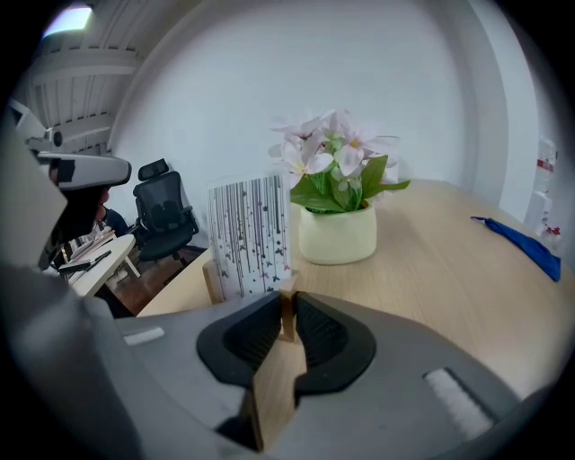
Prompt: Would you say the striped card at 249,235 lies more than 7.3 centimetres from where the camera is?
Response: yes

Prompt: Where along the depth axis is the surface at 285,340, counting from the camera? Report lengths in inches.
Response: 4.5 inches

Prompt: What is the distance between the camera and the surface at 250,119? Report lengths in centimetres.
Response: 72.7 centimetres

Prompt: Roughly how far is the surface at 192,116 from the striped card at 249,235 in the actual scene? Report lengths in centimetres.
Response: 137.6 centimetres

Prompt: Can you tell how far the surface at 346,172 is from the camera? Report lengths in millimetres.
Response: 107 millimetres

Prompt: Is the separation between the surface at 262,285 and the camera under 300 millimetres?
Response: yes

